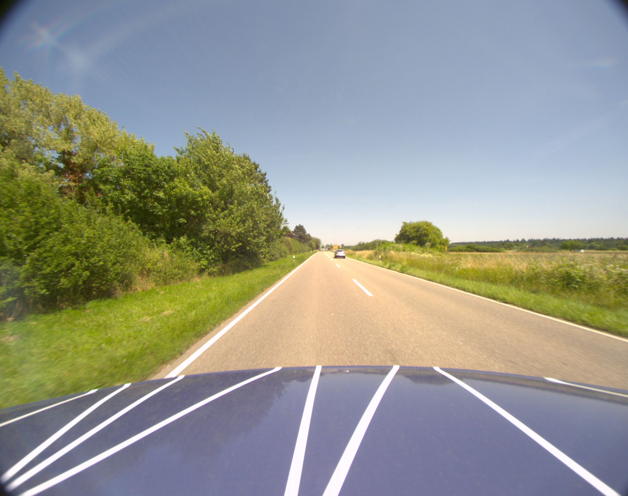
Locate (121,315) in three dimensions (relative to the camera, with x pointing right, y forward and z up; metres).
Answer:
(-5.45, 6.60, -1.92)

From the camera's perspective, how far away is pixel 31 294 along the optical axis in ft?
20.5

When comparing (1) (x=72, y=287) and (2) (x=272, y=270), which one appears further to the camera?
(2) (x=272, y=270)

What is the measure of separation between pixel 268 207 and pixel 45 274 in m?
13.9

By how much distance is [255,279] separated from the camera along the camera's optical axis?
1354 cm

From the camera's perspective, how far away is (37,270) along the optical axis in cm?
640

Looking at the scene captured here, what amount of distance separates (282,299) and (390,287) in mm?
4830

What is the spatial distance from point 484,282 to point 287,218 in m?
17.8

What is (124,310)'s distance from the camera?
738 cm

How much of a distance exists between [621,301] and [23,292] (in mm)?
15438

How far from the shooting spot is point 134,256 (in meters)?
9.08

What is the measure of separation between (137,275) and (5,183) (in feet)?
14.8

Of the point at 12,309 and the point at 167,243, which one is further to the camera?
the point at 167,243

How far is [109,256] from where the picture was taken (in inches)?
300

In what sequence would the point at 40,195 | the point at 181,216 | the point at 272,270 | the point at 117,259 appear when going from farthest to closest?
the point at 272,270 → the point at 181,216 → the point at 117,259 → the point at 40,195

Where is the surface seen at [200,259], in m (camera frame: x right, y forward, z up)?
(-7.08, 14.48, -0.70)

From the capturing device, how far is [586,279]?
6226mm

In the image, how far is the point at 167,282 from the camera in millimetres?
11616

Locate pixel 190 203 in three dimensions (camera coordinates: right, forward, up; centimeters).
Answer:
(-730, 1386, 265)

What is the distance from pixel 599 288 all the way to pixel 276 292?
10.3 meters

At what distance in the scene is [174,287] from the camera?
1173 cm

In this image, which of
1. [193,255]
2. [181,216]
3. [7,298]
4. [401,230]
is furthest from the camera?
[401,230]

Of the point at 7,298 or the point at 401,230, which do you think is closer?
the point at 7,298
